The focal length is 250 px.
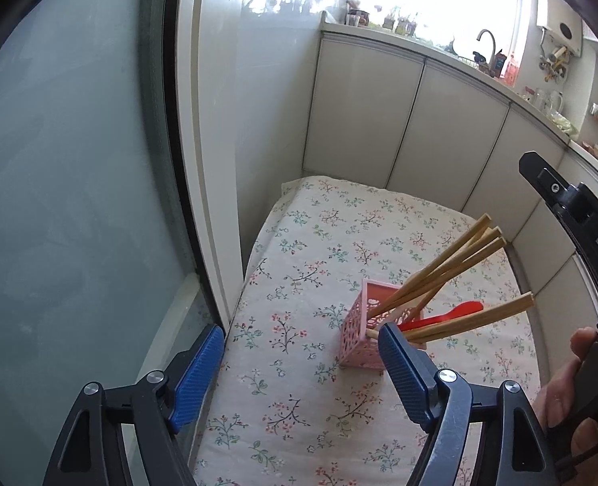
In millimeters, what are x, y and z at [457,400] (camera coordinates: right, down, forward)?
(49, 47, 53)

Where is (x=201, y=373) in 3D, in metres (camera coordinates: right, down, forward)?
(-0.038, 0.049, 0.080)

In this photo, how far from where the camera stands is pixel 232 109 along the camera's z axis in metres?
0.18

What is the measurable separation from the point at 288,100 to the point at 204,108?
62.1cm

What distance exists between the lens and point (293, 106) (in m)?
0.73

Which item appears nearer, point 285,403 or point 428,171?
point 285,403

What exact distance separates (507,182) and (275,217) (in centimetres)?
107.6

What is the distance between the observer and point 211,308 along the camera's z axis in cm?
25.3

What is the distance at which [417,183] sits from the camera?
1.00 meters

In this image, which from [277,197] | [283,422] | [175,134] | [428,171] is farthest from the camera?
[428,171]

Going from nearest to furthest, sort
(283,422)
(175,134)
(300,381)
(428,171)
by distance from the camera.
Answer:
1. (175,134)
2. (283,422)
3. (300,381)
4. (428,171)

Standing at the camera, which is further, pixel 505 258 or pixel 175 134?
pixel 505 258

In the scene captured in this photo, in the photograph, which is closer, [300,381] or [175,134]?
[175,134]

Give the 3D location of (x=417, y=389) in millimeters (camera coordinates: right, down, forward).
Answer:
(40, 48, 65)

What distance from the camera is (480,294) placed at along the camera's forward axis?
0.41 meters

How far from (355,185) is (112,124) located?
0.57 m

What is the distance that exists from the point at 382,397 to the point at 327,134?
3.244 feet

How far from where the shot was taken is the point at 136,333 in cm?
14.6

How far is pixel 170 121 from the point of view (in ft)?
0.39

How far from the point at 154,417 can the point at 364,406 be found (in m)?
0.29

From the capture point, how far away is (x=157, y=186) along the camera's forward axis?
149mm

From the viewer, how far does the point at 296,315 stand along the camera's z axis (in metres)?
0.34

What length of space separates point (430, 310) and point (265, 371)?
29.2cm
